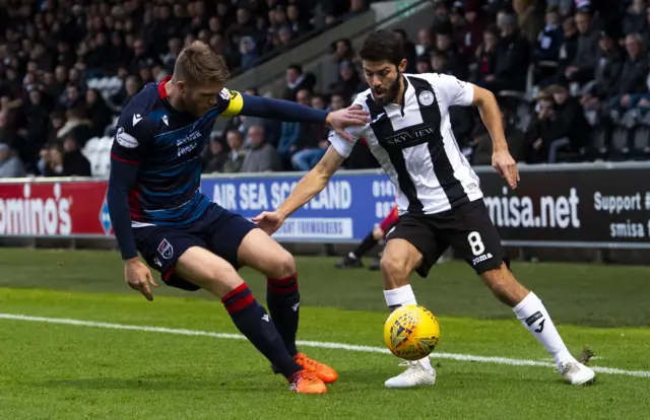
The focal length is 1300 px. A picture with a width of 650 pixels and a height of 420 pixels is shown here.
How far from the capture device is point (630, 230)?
47.4 feet

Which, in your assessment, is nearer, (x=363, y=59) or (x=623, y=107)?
(x=363, y=59)

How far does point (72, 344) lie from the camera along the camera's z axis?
380 inches

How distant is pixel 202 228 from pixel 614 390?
8.05 ft

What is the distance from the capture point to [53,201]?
71.3 ft

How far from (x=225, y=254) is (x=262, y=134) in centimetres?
1246

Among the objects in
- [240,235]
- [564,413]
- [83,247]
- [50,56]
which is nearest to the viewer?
[564,413]

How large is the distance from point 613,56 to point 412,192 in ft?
33.5

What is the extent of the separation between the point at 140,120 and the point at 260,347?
141cm

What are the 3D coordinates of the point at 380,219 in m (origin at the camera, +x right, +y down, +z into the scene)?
(0.72, 0.13, 16.84)

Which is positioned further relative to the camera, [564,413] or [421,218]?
[421,218]

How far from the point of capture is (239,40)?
85.3 ft

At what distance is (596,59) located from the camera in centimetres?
1753

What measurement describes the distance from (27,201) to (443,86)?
1561 cm

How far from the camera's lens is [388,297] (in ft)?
24.2

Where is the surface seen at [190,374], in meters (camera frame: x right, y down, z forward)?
(-0.83, 1.02, 8.03)

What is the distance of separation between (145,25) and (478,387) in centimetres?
2254

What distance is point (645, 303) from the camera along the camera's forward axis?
38.4ft

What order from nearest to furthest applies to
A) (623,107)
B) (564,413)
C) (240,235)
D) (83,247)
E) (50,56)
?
(564,413), (240,235), (623,107), (83,247), (50,56)

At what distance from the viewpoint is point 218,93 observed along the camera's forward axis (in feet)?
24.4

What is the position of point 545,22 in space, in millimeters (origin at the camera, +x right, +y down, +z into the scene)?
(3224, -2735, 18906)

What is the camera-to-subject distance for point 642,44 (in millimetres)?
16641

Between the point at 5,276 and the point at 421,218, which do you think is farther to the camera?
the point at 5,276
